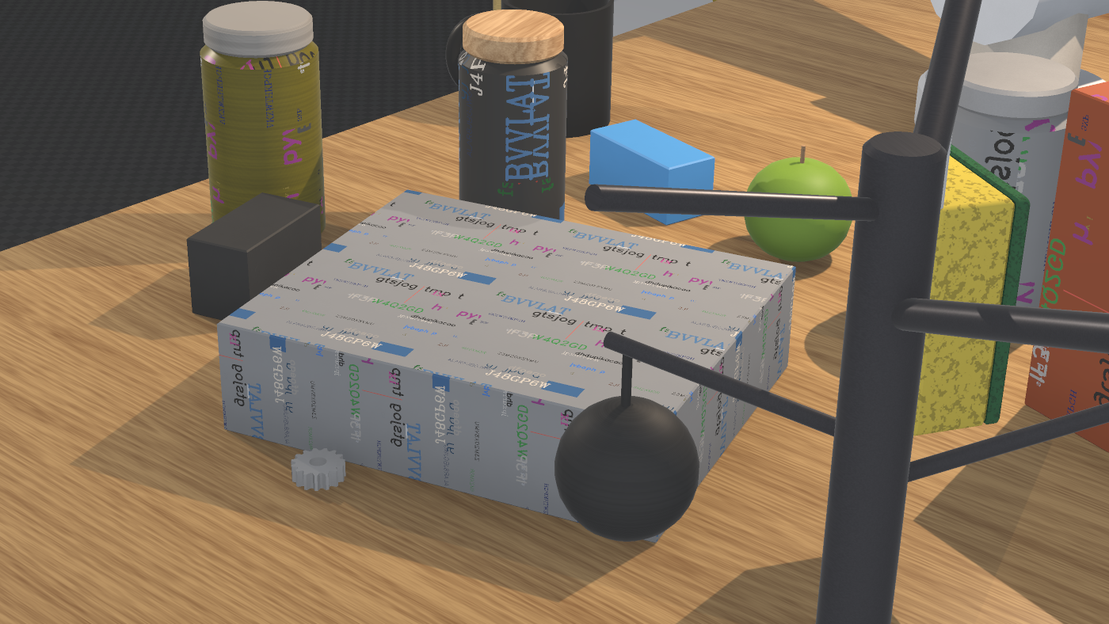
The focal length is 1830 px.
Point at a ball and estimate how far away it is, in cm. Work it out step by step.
Location: (626, 469)
Opposite edges: (554, 468), (699, 468)
Size in the image = 699 - 554 = 145 px
Real size: about 4.9 cm
Distance = focal length * real size / size in the image = 1830 * 4.9 / 145 = 61.8 cm
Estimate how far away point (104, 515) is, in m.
0.791
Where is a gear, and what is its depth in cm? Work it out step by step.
Location: (318, 469)
Opposite edges: (291, 469), (344, 469)
Size in the image = 344 - 291 = 53 px
Real size: about 2.3 cm
Distance = focal length * real size / size in the image = 1830 * 2.3 / 53 = 79.4 cm
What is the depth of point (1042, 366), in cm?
87.7
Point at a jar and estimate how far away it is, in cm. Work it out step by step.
Location: (513, 112)
Opposite edges: (459, 113), (566, 115)
Size in the image = sqrt((566 - 459)^2 + (115 - 113)^2) = 107 px
Real size: about 5.9 cm
Distance = focal length * real size / size in the image = 1830 * 5.9 / 107 = 100.9 cm
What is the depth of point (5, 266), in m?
1.016
